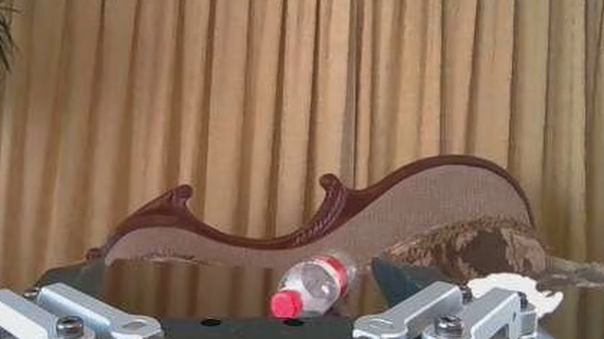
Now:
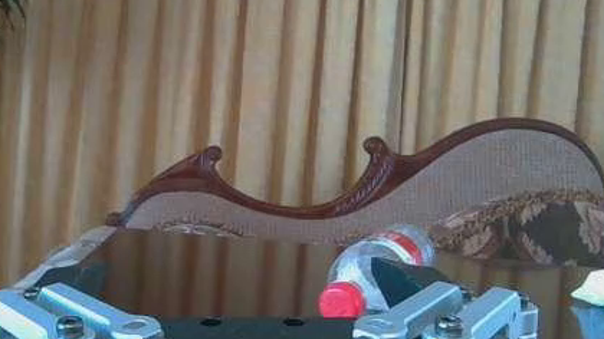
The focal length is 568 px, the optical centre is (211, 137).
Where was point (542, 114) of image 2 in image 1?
[477, 150]
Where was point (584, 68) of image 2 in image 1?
[514, 108]
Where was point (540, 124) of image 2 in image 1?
[474, 160]
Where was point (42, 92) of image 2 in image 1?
[21, 136]
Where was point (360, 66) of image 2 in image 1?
[316, 109]
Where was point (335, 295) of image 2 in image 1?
[280, 297]
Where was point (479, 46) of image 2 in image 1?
[421, 90]
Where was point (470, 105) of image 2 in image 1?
[415, 144]
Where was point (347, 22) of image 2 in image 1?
[303, 69]
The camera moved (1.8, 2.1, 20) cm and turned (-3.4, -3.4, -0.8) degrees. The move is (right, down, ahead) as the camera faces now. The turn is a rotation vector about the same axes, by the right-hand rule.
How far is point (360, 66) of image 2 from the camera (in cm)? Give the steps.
Match in image 1: (316, 109)
Lens distortion: small
Without the rotation = (316, 109) rotated by (3.4, 3.4, 0.8) degrees = (353, 76)
Disparity in y = 76 - 66 = 10 px
Pixels from centre = 76 - 137 = -61 px
Depth = (focal length * move down - pixels from centre * move ahead) / disparity = (568 * 2.1 - (-61) * 20) / 10 = (1192.8 - (-1220)) / 10 = 2412.8 / 10 = 241.3 cm
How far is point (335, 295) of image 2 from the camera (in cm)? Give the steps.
Match in image 1: (280, 297)
Lens distortion: small
Without the rotation = (280, 297) rotated by (3.4, 3.4, 0.8) degrees = (311, 264)
Disparity in y = 264 - 295 = -31 px
Pixels from centre = 264 - 137 = 127 px
Depth = (focal length * move down - pixels from centre * move ahead) / disparity = (568 * 2.1 - 127 * 20) / (-31) = (1192.8 - 2540) / (-31) = -1347.2 / (-31) = 43.5 cm
